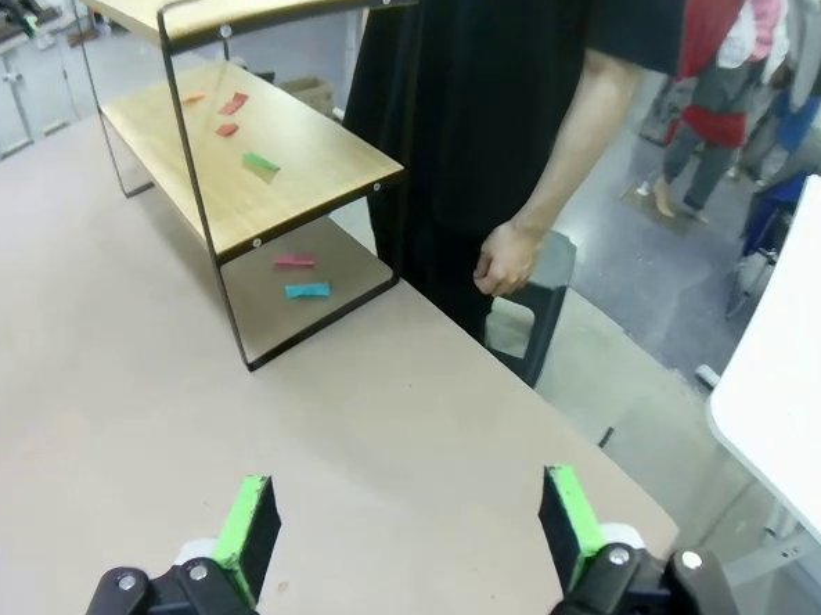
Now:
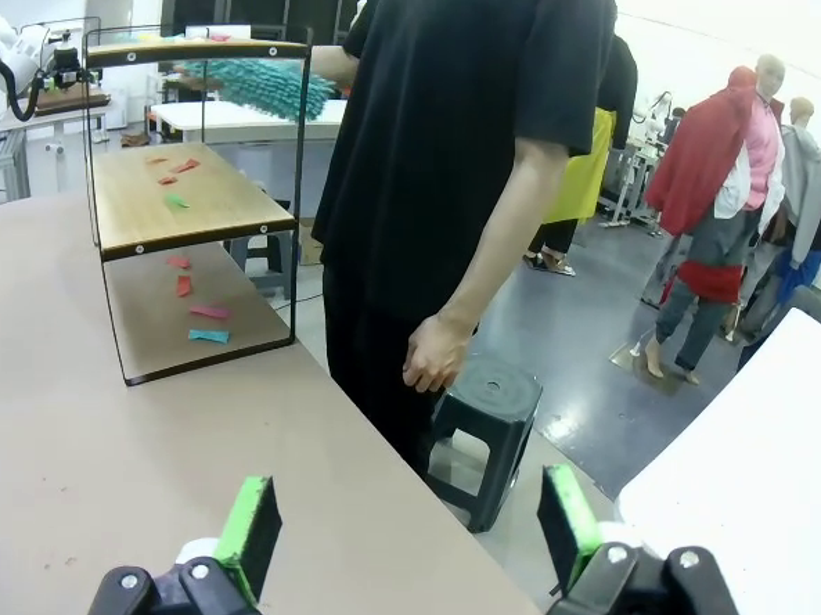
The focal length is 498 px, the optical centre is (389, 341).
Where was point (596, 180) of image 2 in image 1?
hidden
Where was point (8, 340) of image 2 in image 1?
[81, 345]
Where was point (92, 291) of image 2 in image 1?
[151, 259]
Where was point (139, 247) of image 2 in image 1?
[256, 240]
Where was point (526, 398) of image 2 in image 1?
[564, 261]
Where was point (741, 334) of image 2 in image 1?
[741, 169]
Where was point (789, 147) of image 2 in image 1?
[790, 0]
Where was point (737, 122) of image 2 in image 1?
out of view
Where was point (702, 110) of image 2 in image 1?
out of view
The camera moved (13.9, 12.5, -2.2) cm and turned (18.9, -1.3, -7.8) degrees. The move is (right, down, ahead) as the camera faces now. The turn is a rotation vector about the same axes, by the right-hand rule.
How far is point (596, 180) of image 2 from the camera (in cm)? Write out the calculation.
Match in image 1: hidden, so can't triangulate
Estimated depth ≈ 289.2 cm
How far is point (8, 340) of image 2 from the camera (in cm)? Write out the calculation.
Match in image 1: (81, 345)
Lens distortion: too large to triangulate
Estimated depth ≈ 51.6 cm
